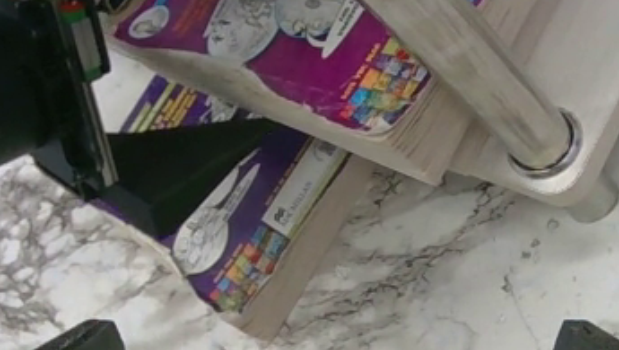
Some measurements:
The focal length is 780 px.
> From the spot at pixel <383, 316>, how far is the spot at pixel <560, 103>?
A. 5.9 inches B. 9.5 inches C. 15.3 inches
A. 5.9 inches
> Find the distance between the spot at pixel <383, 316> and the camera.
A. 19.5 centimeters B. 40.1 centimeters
B. 40.1 centimeters
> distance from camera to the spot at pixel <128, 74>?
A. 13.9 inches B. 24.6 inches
B. 24.6 inches
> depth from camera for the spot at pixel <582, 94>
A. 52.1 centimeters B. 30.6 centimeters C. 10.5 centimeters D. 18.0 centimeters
B. 30.6 centimeters
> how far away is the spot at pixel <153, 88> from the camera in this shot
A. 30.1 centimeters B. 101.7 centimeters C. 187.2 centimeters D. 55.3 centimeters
D. 55.3 centimeters
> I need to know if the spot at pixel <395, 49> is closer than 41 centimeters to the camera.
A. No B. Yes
B. Yes
